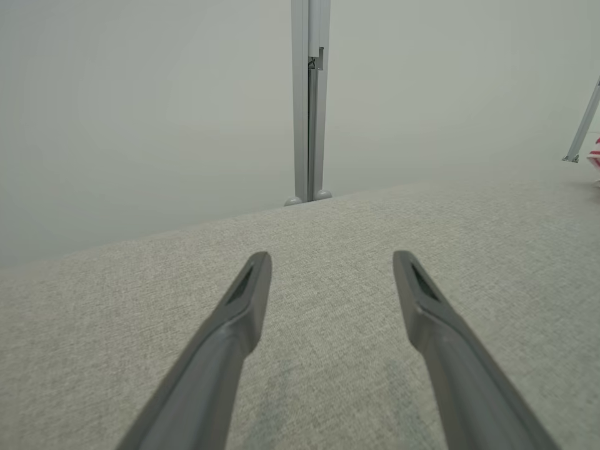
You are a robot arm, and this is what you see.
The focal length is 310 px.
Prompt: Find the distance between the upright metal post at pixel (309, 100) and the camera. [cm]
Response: 58.1 cm

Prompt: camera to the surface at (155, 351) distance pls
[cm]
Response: 15.1 cm

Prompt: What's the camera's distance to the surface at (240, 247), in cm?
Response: 23.6 cm

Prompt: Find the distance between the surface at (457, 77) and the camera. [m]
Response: 0.667 m

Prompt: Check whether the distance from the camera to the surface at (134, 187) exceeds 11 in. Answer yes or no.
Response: Yes

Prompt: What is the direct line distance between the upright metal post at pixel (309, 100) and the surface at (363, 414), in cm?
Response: 55.8 cm

